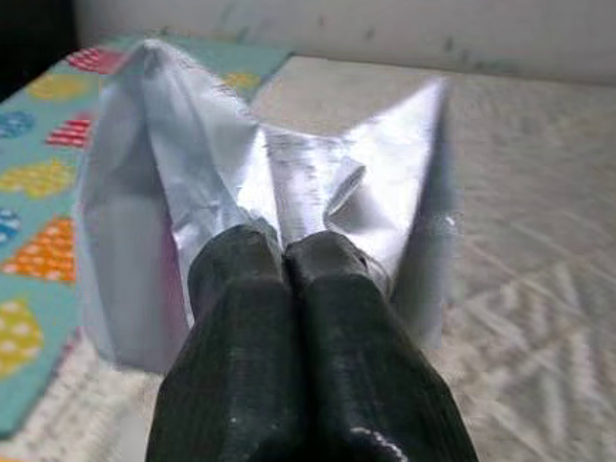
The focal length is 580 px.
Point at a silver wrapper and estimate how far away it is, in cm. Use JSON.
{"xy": [153, 198], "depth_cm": 13.1}
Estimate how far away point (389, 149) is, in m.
0.129
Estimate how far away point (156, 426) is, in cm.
6.6
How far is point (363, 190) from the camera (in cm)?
12.6
